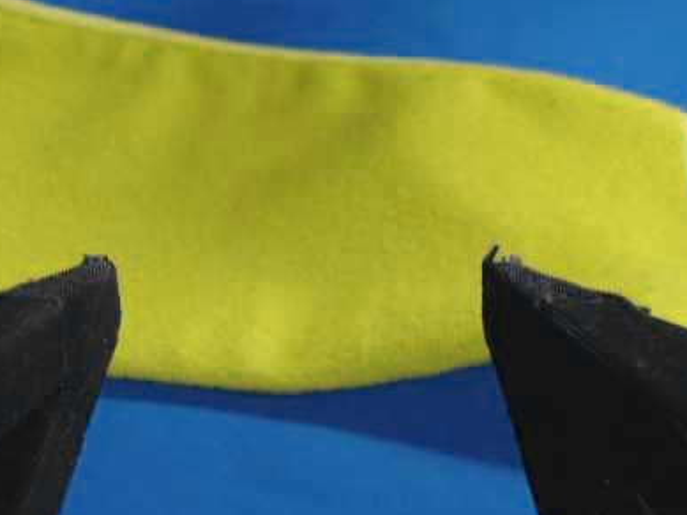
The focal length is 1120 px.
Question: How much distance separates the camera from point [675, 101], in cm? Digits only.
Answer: 41.5

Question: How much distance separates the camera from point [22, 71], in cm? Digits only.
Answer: 40.5

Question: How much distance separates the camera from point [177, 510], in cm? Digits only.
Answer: 30.9

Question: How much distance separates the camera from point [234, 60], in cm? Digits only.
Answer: 41.3

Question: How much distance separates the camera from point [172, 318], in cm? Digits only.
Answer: 34.1

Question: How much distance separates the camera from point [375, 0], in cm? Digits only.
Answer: 44.0

